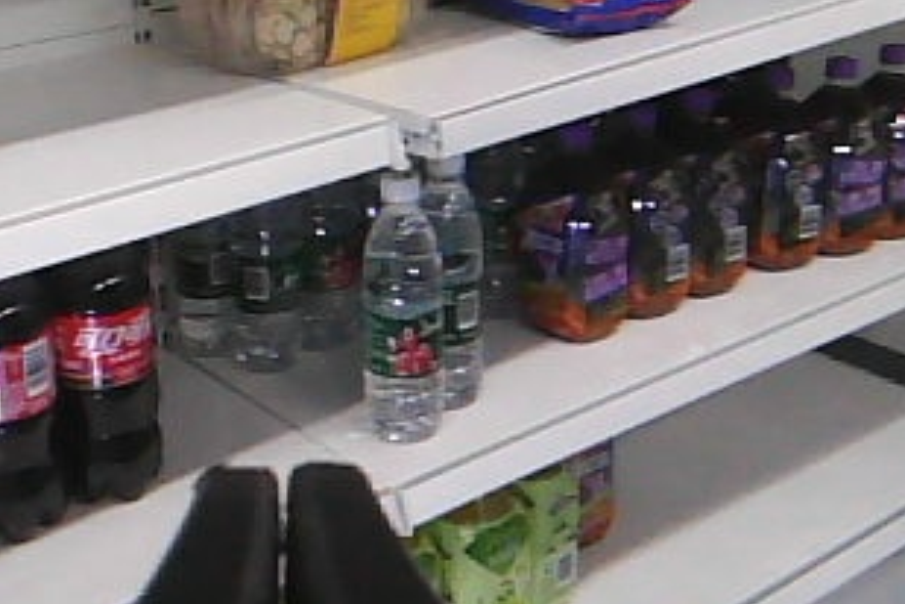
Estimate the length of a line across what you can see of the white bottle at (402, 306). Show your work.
Actual size ≈ 6.0 cm
Edge pixels: (364, 306), (440, 306)
Size in pixels = 440 - 364 = 76 px
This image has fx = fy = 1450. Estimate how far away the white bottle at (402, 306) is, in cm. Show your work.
Distance = focal length × actual size / size in pixels = 1450 × 6.0 / 76 = 114.5 cm
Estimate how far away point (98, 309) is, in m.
1.041
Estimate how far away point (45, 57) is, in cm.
119.9
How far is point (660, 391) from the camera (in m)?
1.259
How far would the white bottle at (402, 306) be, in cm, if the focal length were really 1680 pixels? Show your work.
Distance = focal length × actual size / size in pixels = 1680 × 6.0 / 76 = 132.6 cm
